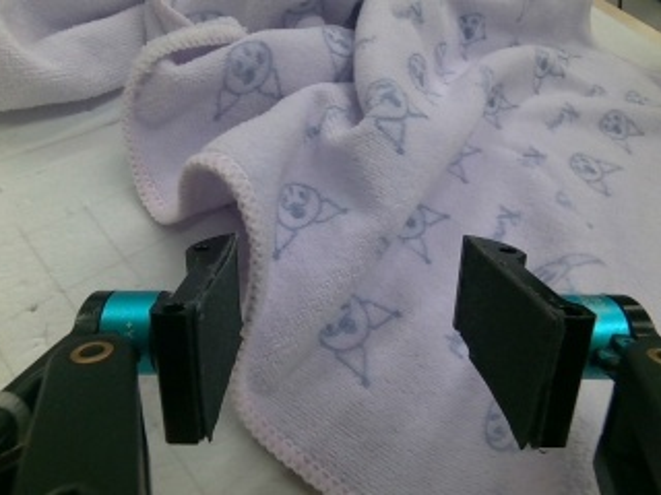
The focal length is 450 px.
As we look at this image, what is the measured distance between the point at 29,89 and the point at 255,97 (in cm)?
7.6

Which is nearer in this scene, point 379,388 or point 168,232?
point 379,388

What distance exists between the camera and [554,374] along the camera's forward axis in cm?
6.9

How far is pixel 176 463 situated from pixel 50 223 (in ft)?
0.273

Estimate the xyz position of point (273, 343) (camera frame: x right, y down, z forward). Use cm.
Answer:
(-1.3, 2.1, 9.9)

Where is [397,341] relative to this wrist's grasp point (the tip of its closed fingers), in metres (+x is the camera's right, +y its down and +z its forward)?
(0.014, 0.017, 0.004)

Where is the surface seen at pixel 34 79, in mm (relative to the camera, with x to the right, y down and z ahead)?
(-99, -56, 144)

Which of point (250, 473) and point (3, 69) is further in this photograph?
point (3, 69)

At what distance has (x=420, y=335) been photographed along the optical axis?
0.396ft

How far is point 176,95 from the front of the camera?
144 millimetres

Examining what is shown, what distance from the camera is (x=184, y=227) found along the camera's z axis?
14.5cm

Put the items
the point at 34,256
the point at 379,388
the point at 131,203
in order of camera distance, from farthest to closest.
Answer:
the point at 131,203 > the point at 34,256 > the point at 379,388

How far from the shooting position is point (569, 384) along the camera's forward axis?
2.75 inches

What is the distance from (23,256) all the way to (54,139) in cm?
5.1

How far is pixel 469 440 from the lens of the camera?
0.105 meters

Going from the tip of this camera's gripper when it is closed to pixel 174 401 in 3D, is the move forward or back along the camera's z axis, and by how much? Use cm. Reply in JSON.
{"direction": "back", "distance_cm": 4.5}

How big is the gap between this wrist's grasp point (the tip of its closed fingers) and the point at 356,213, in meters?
0.017

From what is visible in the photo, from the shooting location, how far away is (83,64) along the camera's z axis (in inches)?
6.24

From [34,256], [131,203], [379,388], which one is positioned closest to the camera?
[379,388]

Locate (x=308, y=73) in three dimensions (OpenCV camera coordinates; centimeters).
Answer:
(-0.8, -6.2, 15.9)

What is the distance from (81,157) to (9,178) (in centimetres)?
2.3

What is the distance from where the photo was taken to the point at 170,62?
0.464 feet

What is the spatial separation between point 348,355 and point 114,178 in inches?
4.05

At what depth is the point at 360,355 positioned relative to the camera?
0.365ft

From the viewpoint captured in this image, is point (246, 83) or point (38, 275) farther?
point (246, 83)

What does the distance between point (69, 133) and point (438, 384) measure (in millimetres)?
151

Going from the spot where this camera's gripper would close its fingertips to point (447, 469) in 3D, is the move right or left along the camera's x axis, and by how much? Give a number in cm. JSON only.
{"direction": "right", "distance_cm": 2.4}
